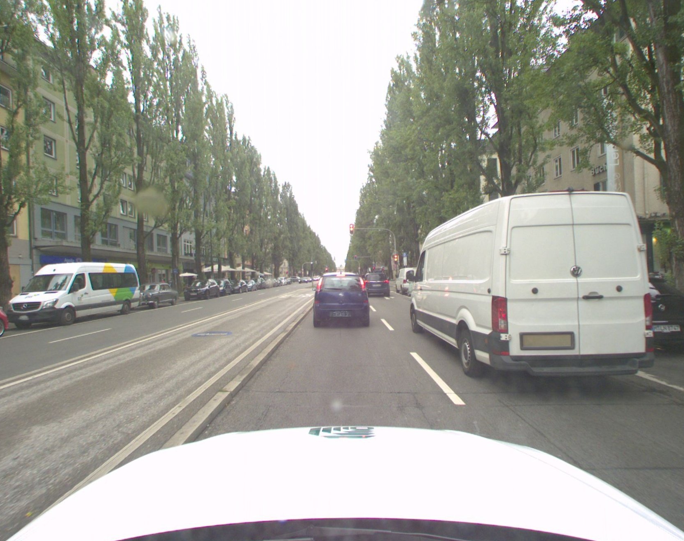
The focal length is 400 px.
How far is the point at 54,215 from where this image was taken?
104 ft

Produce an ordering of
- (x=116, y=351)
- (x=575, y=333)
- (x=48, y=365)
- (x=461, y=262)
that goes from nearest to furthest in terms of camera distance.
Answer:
1. (x=575, y=333)
2. (x=461, y=262)
3. (x=48, y=365)
4. (x=116, y=351)

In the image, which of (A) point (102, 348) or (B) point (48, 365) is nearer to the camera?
(B) point (48, 365)

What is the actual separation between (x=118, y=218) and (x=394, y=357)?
132ft

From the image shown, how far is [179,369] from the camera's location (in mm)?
6088

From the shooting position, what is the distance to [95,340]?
10465 millimetres

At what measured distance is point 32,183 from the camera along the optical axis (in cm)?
1843

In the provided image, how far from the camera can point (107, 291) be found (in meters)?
18.3

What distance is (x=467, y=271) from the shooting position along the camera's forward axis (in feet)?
19.5

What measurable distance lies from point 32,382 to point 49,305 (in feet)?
37.5

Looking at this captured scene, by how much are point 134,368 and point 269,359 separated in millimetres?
2177

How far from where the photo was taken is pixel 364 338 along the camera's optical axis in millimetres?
9434

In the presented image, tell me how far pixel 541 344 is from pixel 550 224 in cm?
144

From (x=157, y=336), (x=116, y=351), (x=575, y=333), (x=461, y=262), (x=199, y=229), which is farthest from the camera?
(x=199, y=229)

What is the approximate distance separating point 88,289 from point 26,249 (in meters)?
16.0

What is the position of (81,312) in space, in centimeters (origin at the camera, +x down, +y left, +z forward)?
(173, 1082, 1643)

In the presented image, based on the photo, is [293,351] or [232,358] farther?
[293,351]

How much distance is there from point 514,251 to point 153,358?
6.01 meters

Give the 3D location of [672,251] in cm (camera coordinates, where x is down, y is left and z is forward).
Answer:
(-54, -955, 1168)

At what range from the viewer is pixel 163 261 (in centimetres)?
4893

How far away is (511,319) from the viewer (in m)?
4.63

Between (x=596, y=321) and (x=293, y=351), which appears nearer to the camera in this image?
(x=596, y=321)

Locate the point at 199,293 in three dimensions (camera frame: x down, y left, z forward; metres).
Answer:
(1.83, 11.28, 31.34)
